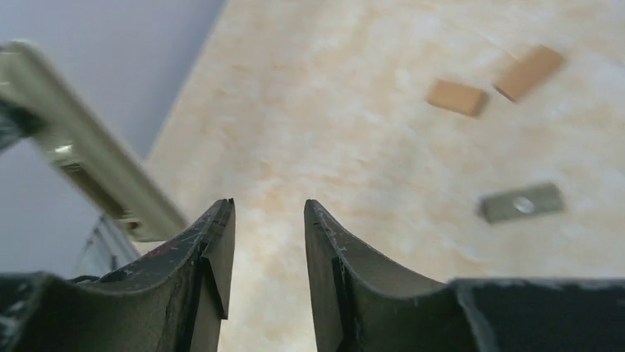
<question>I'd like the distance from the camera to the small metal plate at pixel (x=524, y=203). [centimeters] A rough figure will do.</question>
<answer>30</answer>
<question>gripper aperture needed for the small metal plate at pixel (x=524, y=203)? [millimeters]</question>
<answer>23</answer>
